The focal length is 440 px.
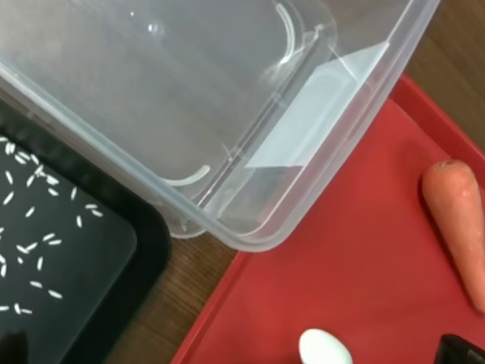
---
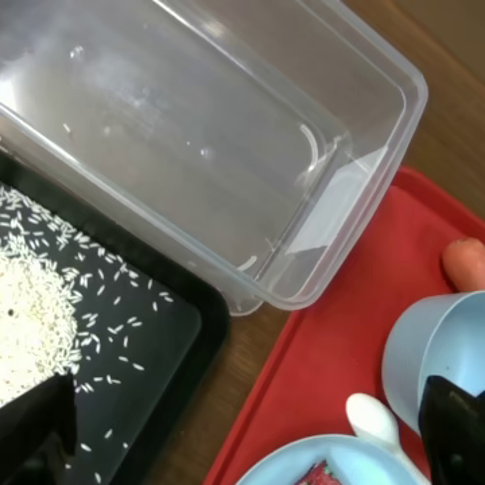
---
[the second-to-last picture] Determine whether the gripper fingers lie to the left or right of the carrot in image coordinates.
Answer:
Left
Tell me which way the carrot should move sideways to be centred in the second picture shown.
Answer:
Left
